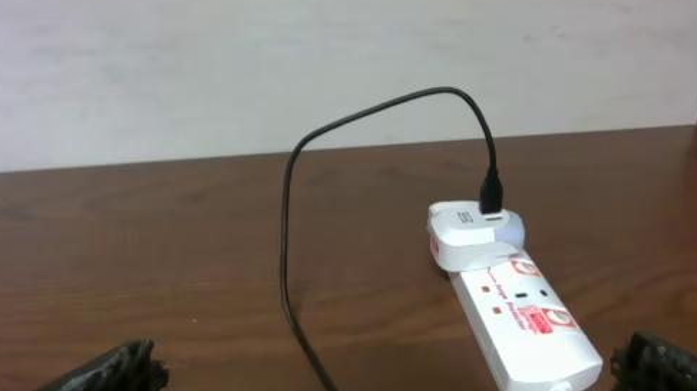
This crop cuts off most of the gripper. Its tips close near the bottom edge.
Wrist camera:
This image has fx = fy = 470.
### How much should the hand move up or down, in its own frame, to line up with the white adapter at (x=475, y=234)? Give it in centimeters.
Down 8.6 centimeters.

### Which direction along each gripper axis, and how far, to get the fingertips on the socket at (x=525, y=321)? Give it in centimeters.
Right 9.4 centimeters, down 11.7 centimeters, forward 17.3 centimeters.

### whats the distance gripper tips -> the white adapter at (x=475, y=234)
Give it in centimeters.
25.9 centimeters.

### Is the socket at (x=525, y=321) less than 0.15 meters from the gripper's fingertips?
No.

